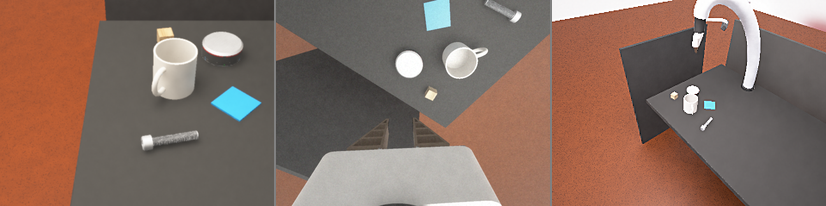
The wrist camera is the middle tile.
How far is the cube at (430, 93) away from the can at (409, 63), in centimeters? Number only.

12.3

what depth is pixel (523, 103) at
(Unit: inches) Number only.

53.1

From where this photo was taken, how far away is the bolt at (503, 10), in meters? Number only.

0.369

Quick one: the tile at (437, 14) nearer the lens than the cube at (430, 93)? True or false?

True

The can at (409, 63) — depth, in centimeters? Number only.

43.9

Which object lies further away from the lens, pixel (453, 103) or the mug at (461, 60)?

pixel (453, 103)

